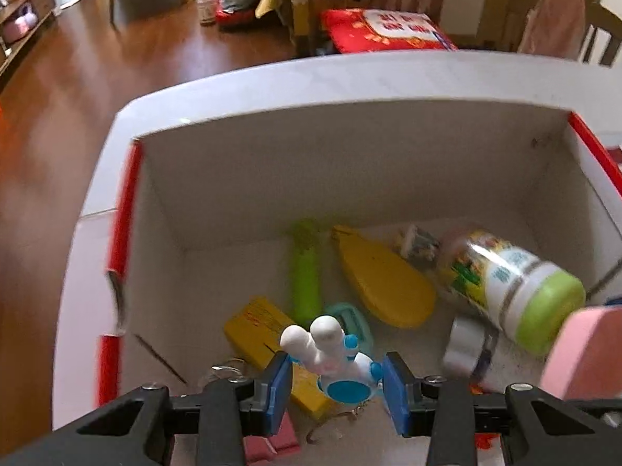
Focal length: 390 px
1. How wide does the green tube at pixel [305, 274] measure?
2.0 cm
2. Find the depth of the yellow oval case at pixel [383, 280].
23.7 cm
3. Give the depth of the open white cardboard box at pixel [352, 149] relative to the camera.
22.5 cm
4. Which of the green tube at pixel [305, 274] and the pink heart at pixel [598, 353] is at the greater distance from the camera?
The green tube
